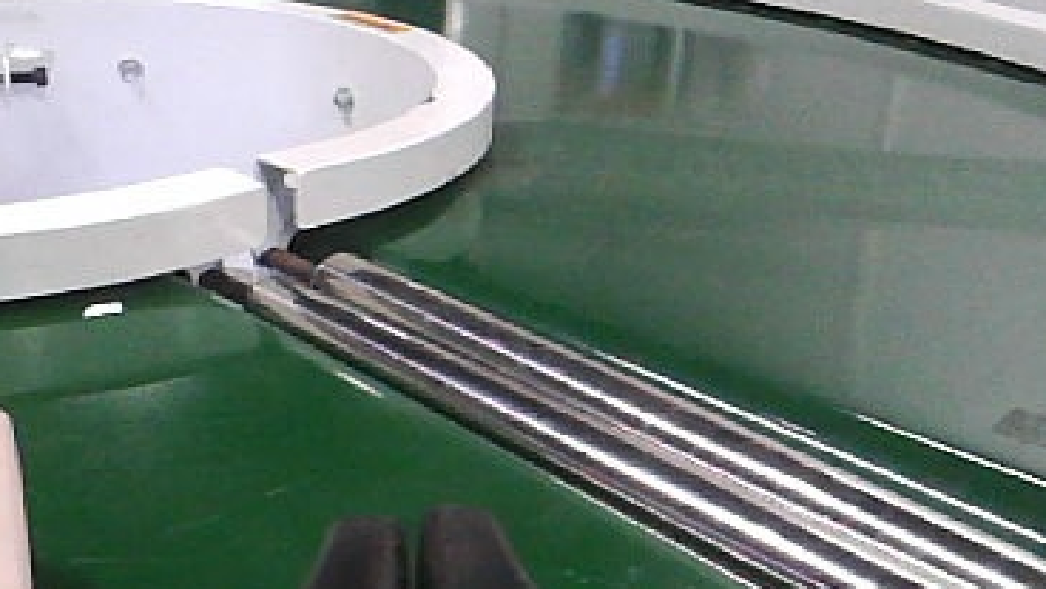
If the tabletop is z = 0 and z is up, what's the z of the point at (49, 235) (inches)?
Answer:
1.3 inches.
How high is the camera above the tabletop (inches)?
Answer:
10.0 inches.
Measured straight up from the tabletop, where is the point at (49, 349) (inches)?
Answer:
0.0 inches.
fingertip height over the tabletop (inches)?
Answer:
7.2 inches.
